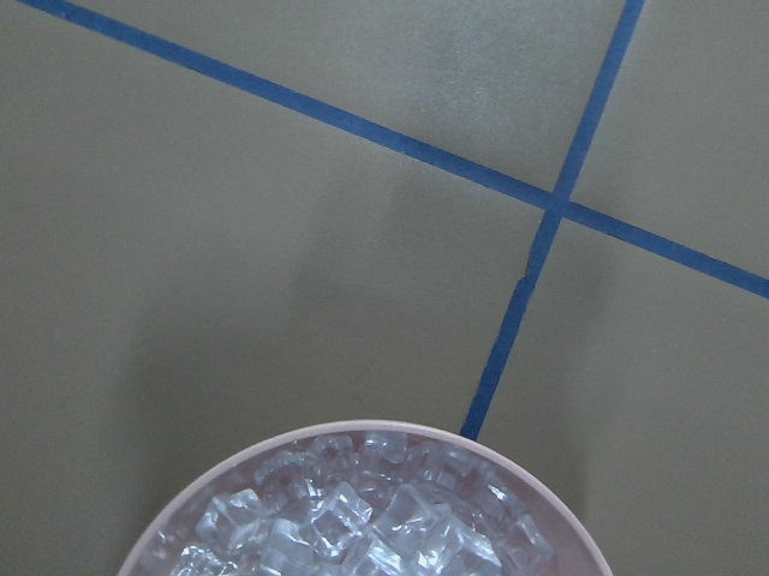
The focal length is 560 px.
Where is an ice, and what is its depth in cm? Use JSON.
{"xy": [233, 525], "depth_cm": 24.7}
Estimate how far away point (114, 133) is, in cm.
30.1
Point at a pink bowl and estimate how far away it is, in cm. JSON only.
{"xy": [156, 551], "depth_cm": 22.1}
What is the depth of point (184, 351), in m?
0.299
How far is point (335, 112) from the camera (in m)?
0.305
